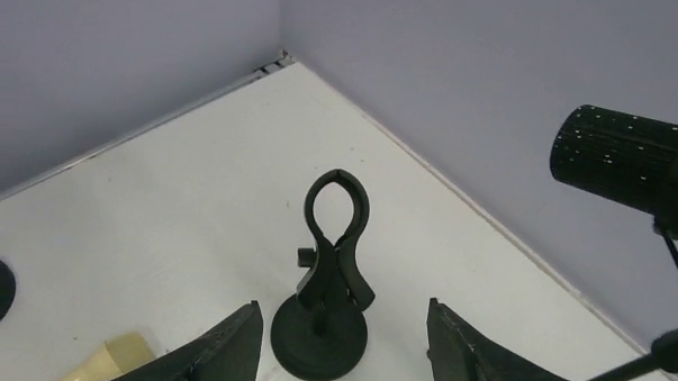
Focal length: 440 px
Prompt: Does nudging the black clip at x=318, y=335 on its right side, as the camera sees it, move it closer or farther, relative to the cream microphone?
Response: Closer.

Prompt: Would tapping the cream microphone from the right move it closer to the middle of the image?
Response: No.

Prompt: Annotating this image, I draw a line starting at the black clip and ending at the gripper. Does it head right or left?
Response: Right.

